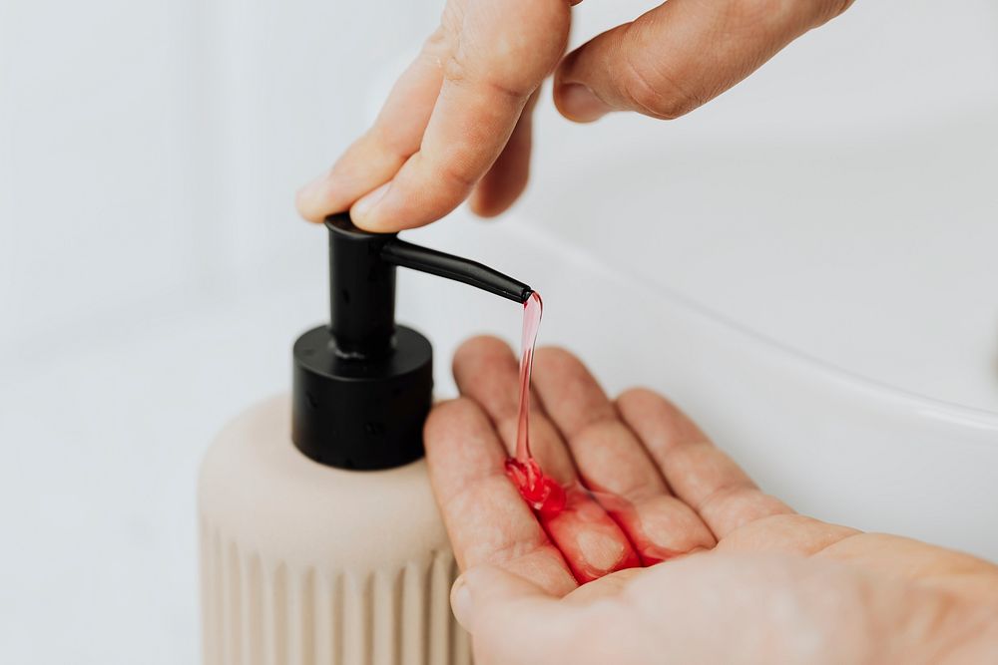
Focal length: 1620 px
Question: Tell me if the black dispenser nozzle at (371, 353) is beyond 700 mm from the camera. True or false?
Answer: false

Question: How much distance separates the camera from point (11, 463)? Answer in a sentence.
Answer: In camera coordinates, point (11, 463) has a depth of 502 mm.

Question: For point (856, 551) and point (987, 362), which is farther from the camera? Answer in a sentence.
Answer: Between point (856, 551) and point (987, 362), the one lying at greater depth is point (987, 362).

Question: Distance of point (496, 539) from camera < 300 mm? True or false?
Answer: false

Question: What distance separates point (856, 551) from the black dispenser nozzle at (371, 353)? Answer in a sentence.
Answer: The estimated distance from the black dispenser nozzle at (371, 353) to point (856, 551) is 120 mm.

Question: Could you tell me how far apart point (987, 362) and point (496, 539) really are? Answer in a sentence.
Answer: Point (496, 539) lies at a distance from point (987, 362) of about 207 mm.

